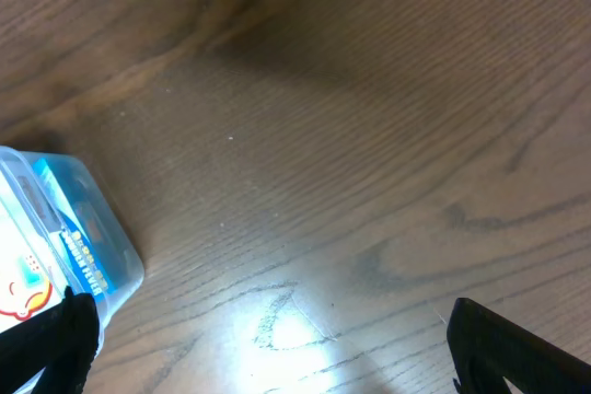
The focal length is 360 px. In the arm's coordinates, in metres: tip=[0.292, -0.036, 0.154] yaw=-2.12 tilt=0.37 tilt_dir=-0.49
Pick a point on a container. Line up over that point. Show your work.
Container: pixel (26, 239)
Spot straight below the gripper: (278, 229)
Offset right in the image ≈ -0.139 m
Offset up in the image ≈ 0.004 m
Image right, in the arm's axes = (cos(yaw), sin(yaw)) = (cos(-2.12), sin(-2.12)) = (-0.522, -0.853)
Image up, in the arm's axes = (-sin(yaw), cos(yaw)) = (0.853, -0.522)
Move = offset right × image right + offset up × image up = -0.139 × (-0.522, -0.853) + 0.004 × (0.853, -0.522) = (0.076, 0.116) m
Goal = tip + move = (0.292, -0.036) + (0.076, 0.116) = (0.368, 0.080) m
Distance to move = √(0.076² + 0.116²) = 0.139 m
Lined up to begin with (within 0.02 m)? 0.139 ≥ 0.02, so no
